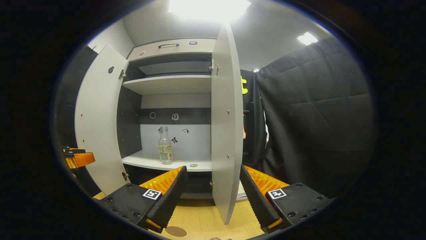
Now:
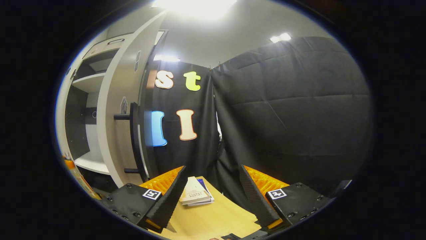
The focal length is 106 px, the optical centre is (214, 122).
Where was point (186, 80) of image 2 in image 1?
[234, 84]
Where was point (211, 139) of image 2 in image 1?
[259, 138]
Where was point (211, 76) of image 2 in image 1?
[255, 79]
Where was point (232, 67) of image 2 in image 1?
[275, 70]
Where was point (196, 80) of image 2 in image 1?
[243, 84]
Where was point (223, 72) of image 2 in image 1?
[267, 75]
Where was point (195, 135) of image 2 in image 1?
[245, 135]
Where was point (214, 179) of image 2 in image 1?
hidden
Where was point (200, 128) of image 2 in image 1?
[251, 128]
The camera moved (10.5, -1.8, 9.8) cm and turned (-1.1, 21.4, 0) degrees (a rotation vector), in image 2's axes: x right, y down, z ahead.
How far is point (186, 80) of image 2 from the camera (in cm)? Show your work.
Same point in image 1: (234, 84)
Lens distortion: too large to triangulate
Depth by eye ≈ 98.1 cm
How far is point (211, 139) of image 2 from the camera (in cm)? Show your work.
Same point in image 1: (259, 138)
Lens distortion: small
Without the rotation = (259, 138) rotated by (1.1, -21.4, 0) degrees = (217, 135)
Disparity in x = 217 - 211 = 6 px, too small to triangulate
Depth by eye ≈ 102.9 cm
